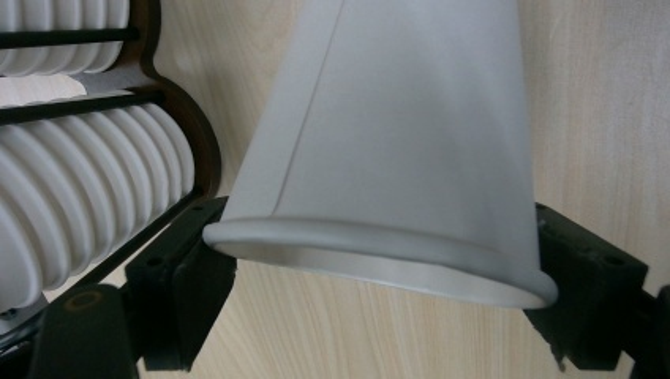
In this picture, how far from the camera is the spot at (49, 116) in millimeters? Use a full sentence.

In camera coordinates, the spot at (49, 116) has a depth of 150 millimetres.

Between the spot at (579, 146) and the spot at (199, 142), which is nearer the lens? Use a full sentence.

Depth-wise, of the spot at (199, 142) and the spot at (579, 146), the nearer is the spot at (579, 146).

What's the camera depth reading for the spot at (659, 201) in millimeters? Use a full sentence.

From where the picture was taken, the spot at (659, 201) is about 162 millimetres away.

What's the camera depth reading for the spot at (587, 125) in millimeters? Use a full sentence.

The camera sees the spot at (587, 125) at a depth of 158 millimetres.

